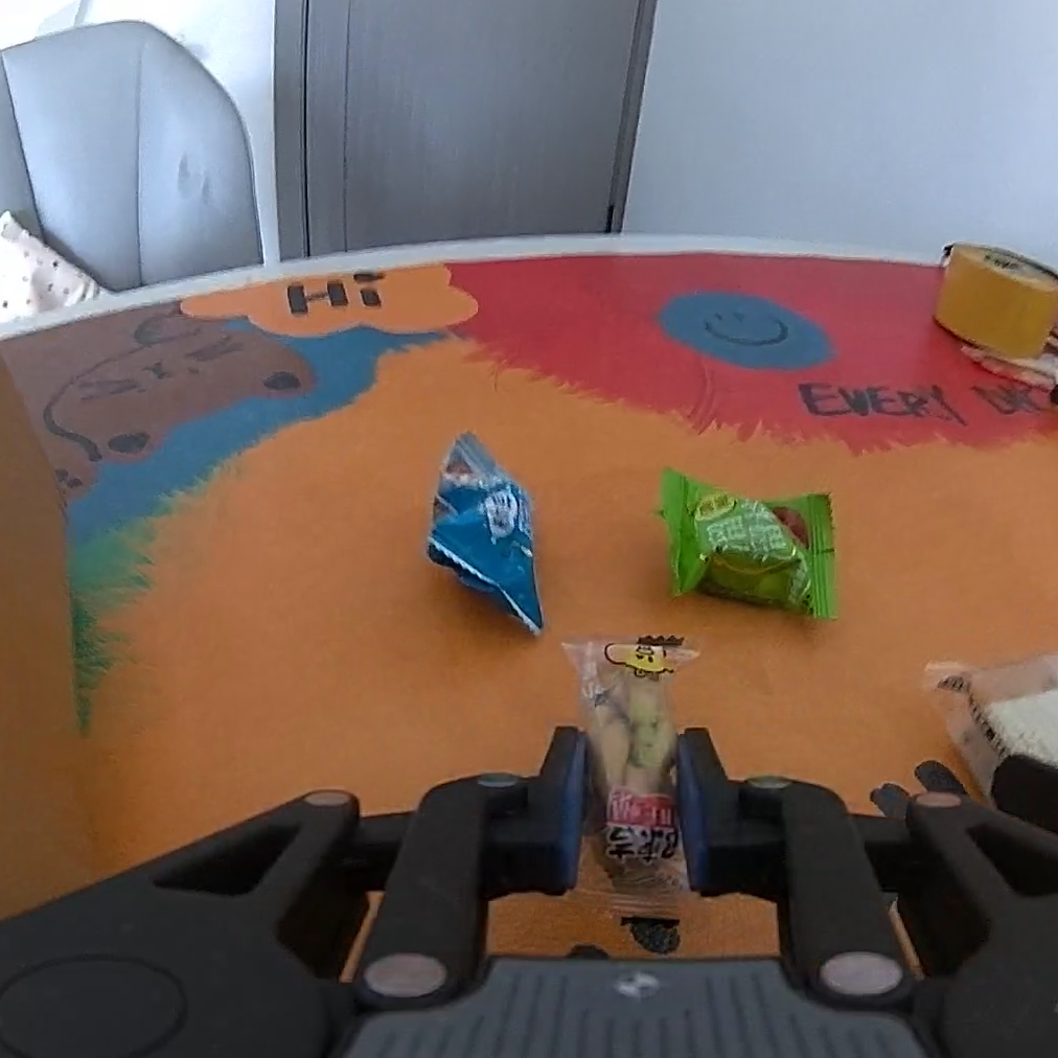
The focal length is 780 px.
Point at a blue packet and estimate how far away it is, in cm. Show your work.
Position in the image: (479, 518)
Edge pixels: (427, 541), (531, 529)
Span in the image = sqrt((531 - 427)^2 + (541 - 529)^2) = 105 px
Actual span ≈ 3.0 cm
Distance from the camera = focal length * actual span / span in the image = 780 * 3.0 / 105 = 22.3 cm
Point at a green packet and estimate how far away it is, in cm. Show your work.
Position in the image: (752, 550)
Edge pixels: (669, 531), (834, 558)
Span in the image = sqrt((834 - 669)^2 + (558 - 531)^2) = 167 px
Actual span ≈ 5.4 cm
Distance from the camera = focal length * actual span / span in the image = 780 * 5.4 / 167 = 25.2 cm
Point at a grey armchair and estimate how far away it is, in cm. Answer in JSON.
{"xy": [96, 131], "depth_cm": 57.6}
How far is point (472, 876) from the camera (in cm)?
7.7
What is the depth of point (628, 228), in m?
1.88
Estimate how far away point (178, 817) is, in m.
0.17
